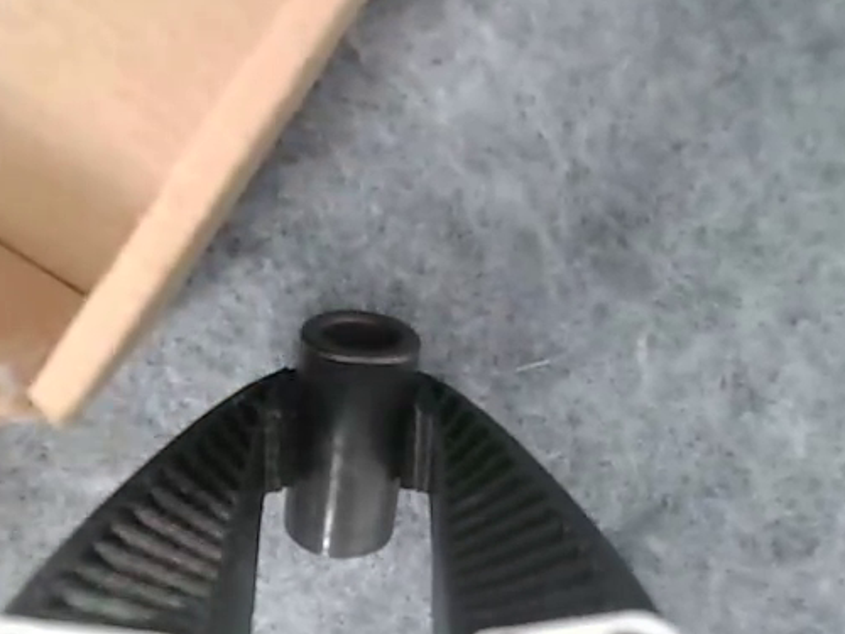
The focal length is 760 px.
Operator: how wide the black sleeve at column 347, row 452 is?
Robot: 2.0 cm.
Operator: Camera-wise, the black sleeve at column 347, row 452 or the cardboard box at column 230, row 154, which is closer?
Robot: The cardboard box.
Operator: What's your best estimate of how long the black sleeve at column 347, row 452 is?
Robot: 3.7 cm.
